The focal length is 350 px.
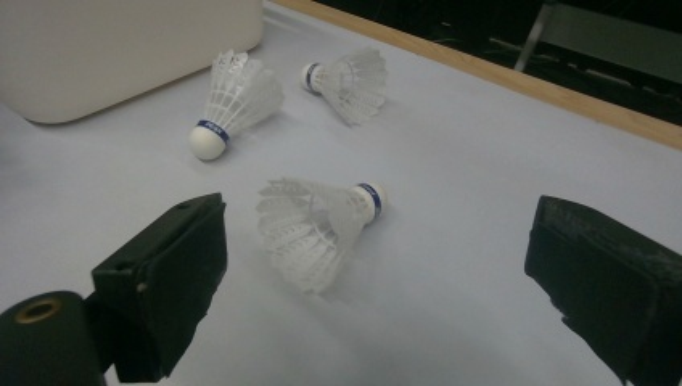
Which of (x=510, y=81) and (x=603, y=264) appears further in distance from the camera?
(x=510, y=81)

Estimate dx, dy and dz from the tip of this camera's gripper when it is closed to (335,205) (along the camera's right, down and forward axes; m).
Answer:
(-0.011, 0.000, 0.074)

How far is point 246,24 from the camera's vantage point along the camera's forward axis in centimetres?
35.6

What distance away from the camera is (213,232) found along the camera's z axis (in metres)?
0.08

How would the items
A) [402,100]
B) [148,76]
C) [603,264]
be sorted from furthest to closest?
[402,100] > [148,76] > [603,264]

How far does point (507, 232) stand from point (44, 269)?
11.24 inches

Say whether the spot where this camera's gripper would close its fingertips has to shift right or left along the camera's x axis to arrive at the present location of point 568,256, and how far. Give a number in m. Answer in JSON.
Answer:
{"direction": "right", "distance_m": 0.040}

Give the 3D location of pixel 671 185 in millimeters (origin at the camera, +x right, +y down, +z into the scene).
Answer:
(276, -6, 289)

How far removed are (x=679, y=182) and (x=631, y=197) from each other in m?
0.06

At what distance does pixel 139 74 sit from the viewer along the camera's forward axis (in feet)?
0.96

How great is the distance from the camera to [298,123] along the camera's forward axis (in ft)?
1.00

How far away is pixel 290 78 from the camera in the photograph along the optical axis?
0.36 metres

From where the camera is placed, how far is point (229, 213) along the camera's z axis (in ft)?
0.76

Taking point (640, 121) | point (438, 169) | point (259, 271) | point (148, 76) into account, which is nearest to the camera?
point (259, 271)

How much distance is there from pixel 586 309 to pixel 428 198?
0.19 metres

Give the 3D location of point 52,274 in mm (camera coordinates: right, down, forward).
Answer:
(-160, 45, 193)

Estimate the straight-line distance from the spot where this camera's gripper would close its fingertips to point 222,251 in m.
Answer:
0.05

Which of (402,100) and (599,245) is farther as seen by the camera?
(402,100)

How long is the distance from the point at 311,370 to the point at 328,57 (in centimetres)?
33.0

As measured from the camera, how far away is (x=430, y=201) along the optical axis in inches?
10.04

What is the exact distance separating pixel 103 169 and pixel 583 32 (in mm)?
1744

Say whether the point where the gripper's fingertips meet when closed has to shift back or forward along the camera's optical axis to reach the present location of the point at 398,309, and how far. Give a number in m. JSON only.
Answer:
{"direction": "forward", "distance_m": 0.084}

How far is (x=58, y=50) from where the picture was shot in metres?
0.24

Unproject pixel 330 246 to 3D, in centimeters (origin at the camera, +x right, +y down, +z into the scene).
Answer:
(-0.6, 3.3, 21.5)

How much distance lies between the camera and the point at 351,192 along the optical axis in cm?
21.1

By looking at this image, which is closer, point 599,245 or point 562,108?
point 599,245

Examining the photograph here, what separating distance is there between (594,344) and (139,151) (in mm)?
290
